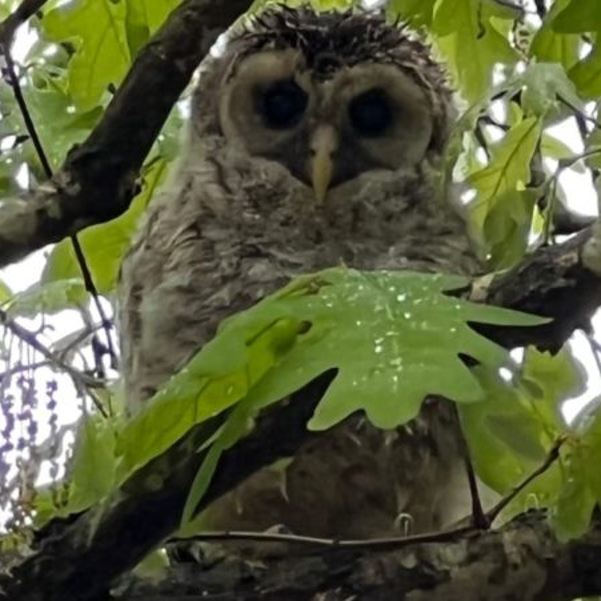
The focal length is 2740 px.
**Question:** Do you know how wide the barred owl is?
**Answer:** roughly 0.7ft

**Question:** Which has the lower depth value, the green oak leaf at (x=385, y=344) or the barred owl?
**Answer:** I'd say the green oak leaf.

